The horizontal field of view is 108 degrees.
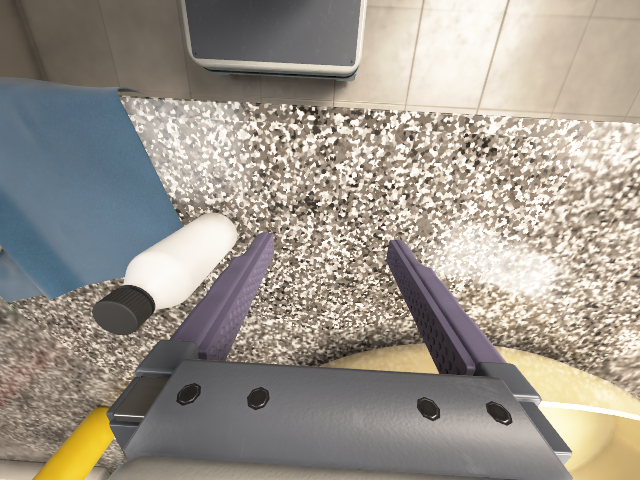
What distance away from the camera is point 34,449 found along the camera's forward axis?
0.542 meters

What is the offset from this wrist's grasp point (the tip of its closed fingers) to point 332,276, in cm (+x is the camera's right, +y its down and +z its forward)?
(1.0, 4.6, 15.8)

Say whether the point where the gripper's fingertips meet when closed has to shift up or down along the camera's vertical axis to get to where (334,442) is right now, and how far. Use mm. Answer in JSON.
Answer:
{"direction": "down", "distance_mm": 33}

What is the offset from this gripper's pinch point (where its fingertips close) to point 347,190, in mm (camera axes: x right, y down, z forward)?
(25, -63, 109)

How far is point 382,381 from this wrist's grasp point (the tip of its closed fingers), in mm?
116

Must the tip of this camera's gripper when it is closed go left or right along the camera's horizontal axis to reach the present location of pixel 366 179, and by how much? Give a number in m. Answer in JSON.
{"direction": "right", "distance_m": 0.046}

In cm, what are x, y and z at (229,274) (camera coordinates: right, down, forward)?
(-4.3, 1.7, 11.2)

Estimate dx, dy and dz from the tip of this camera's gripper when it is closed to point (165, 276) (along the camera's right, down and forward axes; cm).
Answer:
(-12.9, 2.4, 1.6)

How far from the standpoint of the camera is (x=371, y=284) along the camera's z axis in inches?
12.93

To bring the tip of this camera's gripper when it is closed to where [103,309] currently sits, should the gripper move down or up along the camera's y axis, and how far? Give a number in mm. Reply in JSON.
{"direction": "down", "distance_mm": 41}

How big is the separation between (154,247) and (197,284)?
0.154 ft

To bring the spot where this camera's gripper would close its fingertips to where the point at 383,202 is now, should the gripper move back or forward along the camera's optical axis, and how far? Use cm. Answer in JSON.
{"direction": "forward", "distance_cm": 11.3}

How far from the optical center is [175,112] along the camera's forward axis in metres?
0.250

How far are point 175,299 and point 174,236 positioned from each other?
0.201 feet

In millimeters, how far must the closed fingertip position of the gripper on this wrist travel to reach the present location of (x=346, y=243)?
139

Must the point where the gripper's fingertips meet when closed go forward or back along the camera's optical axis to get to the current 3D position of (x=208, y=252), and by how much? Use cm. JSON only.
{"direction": "forward", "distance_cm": 6.3}

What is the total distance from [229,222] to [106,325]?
0.155 metres

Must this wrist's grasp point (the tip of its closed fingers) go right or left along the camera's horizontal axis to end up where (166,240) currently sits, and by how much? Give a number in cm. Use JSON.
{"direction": "left", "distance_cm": 14.6}

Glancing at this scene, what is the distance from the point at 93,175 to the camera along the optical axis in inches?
11.01

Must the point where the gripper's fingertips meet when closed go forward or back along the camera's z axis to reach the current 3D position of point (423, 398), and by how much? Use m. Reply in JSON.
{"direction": "back", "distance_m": 0.115}
